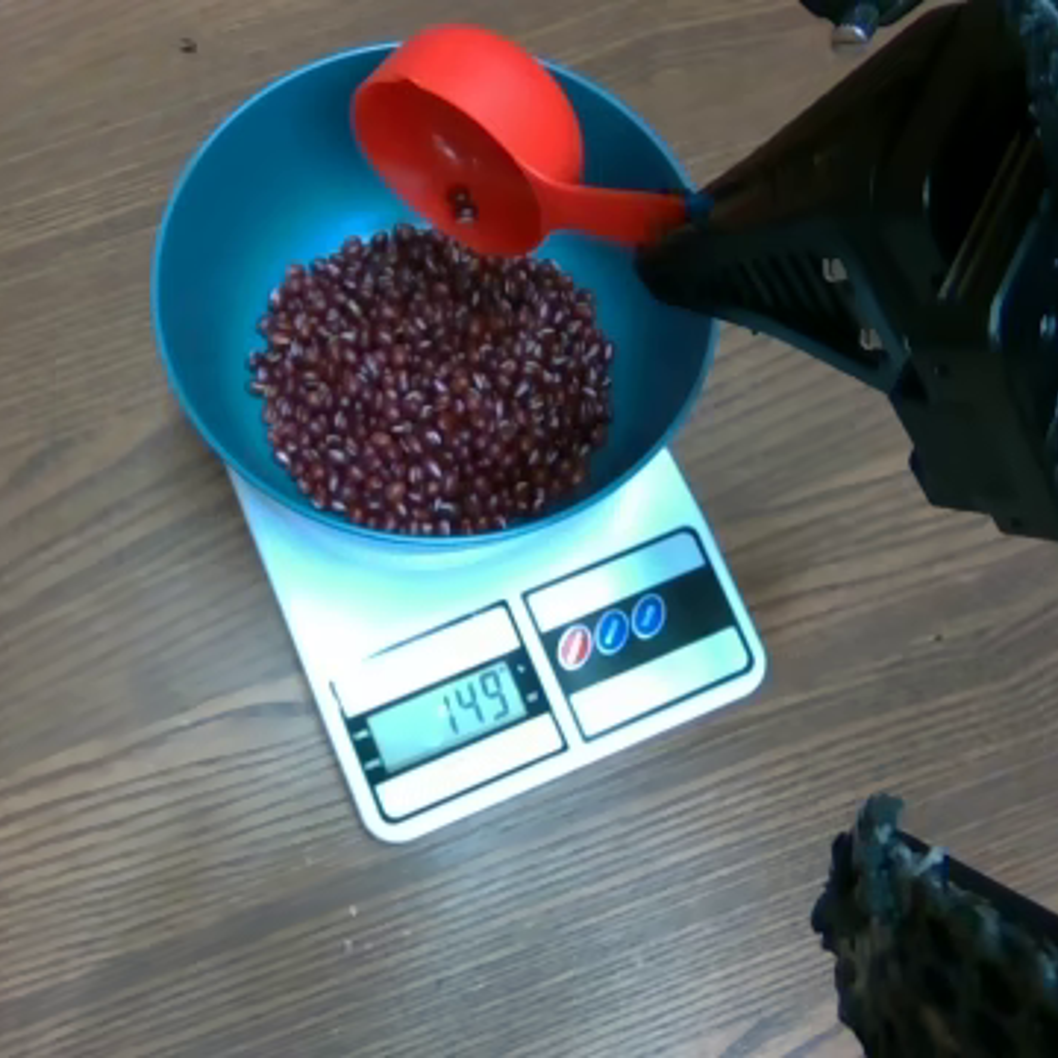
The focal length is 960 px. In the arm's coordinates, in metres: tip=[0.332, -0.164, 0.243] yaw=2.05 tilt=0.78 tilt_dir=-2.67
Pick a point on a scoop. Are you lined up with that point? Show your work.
Scoop: pixel (465, 127)
Spot straight below the gripper: (375, 855)
Offset right in the image ≈ 0.020 m
Offset up in the image ≈ 0.173 m
Image right, in the arm's axes = (cos(yaw), sin(yaw)) = (cos(2.05), sin(2.05)) = (-0.461, 0.887)
Image up, in the arm's axes = (-sin(yaw), cos(yaw)) = (-0.887, -0.461)
Move = offset right · image right + offset up · image up = 0.020 · (-0.461, 0.887) + 0.173 · (-0.887, -0.461) = (-0.163, -0.062) m
New position = tip + move = (0.332, -0.164) + (-0.163, -0.062) = (0.169, -0.226) m
Distance to move = √((-0.163)² + (-0.062)²) = 0.174 m
Lined up (within 0.02 m)? 0.174 ≥ 0.02, so no
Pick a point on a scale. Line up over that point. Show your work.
Scale: pixel (512, 656)
Spot straight below the gripper: (375, 855)
Offset right in the image ≈ 0.047 m
Offset up in the image ≈ 0.066 m
Image right, in the arm's axes = (cos(yaw), sin(yaw)) = (cos(2.05), sin(2.05)) = (-0.461, 0.887)
Image up, in the arm's axes = (-sin(yaw), cos(yaw)) = (-0.887, -0.461)
Move = offset right · image right + offset up · image up = 0.047 · (-0.461, 0.887) + 0.066 · (-0.887, -0.461) = (-0.080, 0.011) m
New position = tip + move = (0.332, -0.164) + (-0.080, 0.011) = (0.252, -0.153) m
Distance to move = √((-0.080)² + 0.011²) = 0.081 m
Already lined up (within 0.02 m)? 0.081 ≥ 0.02, so no
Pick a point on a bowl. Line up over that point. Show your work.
Bowl: pixel (277, 192)
Spot straight below the gripper: (375, 855)
Offset right in the image ≈ -0.036 m
Offset up in the image ≈ 0.213 m
Image right, in the arm's axes = (cos(yaw), sin(yaw)) = (cos(2.05), sin(2.05)) = (-0.461, 0.887)
Image up, in the arm's axes = (-sin(yaw), cos(yaw)) = (-0.887, -0.461)
Move = offset right · image right + offset up · image up = -0.036 · (-0.461, 0.887) + 0.213 · (-0.887, -0.461) = (-0.172, -0.130) m
New position = tip + move = (0.332, -0.164) + (-0.172, -0.130) = (0.160, -0.294) m
Distance to move = √((-0.172)² + (-0.130)²) = 0.216 m
Already lined up (within 0.02 m)? 0.216 ≥ 0.02, so no
